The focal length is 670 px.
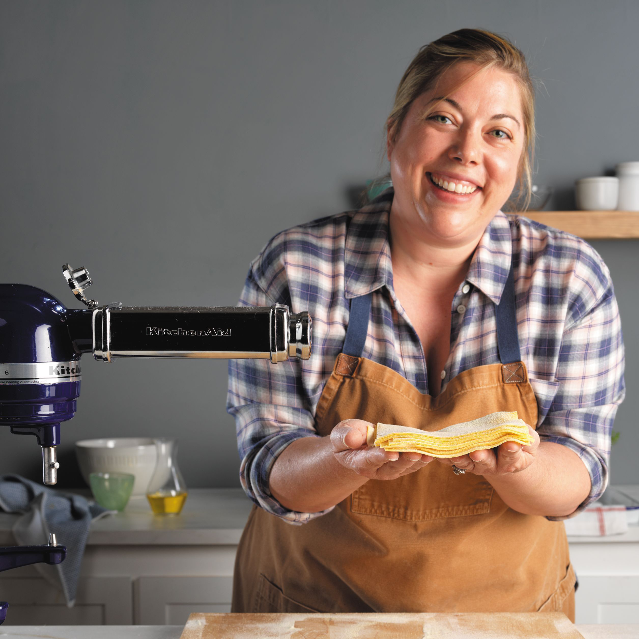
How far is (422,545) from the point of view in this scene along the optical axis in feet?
3.68

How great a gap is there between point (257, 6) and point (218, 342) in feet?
6.49

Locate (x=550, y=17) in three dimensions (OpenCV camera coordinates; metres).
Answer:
(0.80, -1.05, 2.34)

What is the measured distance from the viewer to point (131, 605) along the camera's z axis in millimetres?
1859

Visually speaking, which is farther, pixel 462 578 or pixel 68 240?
pixel 68 240

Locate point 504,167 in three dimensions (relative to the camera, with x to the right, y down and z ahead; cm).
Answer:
(31, -26, 113)

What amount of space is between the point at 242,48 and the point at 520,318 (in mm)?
1614

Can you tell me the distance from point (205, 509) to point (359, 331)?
1126 millimetres

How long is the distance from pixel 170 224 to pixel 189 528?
1060 millimetres

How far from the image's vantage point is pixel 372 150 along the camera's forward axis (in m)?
2.37

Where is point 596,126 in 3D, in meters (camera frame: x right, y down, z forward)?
(0.97, -0.68, 2.37)

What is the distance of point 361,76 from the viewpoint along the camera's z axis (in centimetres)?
236

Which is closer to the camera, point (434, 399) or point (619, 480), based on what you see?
point (434, 399)

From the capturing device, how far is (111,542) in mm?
1825

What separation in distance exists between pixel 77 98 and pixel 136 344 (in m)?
1.94

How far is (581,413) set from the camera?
3.78 feet

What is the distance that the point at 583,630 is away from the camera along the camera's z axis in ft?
2.98

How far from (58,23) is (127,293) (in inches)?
37.8

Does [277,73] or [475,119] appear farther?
[277,73]

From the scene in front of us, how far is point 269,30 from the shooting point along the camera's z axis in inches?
92.0

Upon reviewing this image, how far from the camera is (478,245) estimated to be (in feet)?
4.11
